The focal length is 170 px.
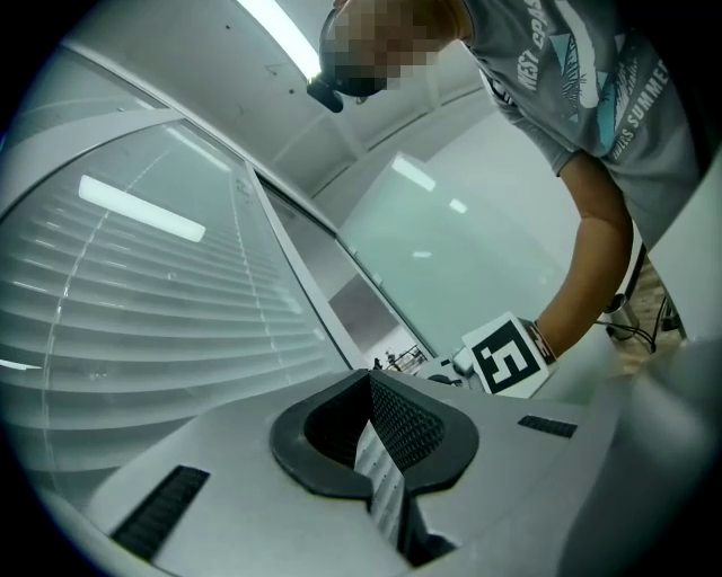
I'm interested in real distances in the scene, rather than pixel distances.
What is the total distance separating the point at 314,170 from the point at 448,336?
291.9 centimetres

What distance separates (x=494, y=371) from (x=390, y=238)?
1.363 metres

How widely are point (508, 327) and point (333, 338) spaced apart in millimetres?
277

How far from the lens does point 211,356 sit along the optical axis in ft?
0.460

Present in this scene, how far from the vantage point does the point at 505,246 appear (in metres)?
0.997

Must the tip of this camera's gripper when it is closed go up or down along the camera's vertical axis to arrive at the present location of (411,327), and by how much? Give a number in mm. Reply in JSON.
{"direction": "down", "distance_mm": 264}

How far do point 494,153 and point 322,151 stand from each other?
95.30 inches

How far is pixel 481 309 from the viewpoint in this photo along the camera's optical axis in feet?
3.464

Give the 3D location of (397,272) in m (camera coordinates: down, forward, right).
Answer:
(-0.119, 1.355, 0.280)

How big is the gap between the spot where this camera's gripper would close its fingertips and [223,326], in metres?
0.196

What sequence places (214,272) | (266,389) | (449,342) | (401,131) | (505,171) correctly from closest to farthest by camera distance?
(266,389)
(214,272)
(449,342)
(505,171)
(401,131)

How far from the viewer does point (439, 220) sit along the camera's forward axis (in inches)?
48.04

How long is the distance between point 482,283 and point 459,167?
1.610 meters

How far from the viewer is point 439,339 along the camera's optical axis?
1177 mm

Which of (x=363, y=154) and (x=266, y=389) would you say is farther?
(x=363, y=154)

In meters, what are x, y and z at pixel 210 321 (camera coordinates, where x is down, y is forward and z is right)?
(0.043, 0.166, -0.187)

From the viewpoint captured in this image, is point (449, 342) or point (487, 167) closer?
point (449, 342)

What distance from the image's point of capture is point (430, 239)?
125.0cm

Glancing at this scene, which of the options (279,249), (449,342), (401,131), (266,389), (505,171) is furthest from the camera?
(401,131)

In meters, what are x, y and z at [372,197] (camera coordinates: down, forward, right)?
(-0.839, 1.492, 0.093)

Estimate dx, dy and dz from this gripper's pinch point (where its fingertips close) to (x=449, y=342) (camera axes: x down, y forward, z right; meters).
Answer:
(0.354, 1.033, 0.628)

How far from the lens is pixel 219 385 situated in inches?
4.98

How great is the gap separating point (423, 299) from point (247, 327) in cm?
121.7

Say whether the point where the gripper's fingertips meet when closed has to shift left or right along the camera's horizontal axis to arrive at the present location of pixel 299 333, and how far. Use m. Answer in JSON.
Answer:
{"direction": "left", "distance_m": 0.117}

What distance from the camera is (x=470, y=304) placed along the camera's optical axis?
1.093m

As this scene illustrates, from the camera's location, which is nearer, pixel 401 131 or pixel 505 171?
pixel 505 171

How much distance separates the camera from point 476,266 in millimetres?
1090
